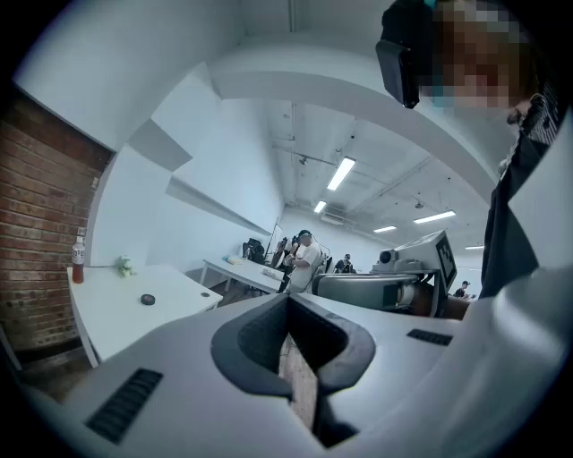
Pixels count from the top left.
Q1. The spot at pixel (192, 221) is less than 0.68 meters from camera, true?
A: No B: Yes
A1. A: No

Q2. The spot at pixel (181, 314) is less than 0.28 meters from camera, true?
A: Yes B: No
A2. B: No

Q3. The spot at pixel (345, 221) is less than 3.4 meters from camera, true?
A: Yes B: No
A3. B: No

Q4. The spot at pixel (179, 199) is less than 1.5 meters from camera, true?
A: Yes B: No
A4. A: Yes

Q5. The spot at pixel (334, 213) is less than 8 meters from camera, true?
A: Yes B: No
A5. A: Yes

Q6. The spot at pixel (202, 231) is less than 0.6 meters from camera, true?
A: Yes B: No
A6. B: No

